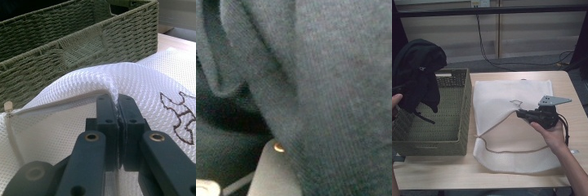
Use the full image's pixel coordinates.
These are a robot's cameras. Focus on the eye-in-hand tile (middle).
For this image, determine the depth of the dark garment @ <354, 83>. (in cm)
Approximately 5.7 cm.
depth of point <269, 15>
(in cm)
Approximately 6.7 cm.
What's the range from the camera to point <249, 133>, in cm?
Approximately 10.6 cm.
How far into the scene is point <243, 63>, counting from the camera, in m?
Approximately 0.074 m.
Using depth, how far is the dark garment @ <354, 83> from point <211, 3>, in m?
Approximately 0.067 m.
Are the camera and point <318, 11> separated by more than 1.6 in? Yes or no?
Yes.
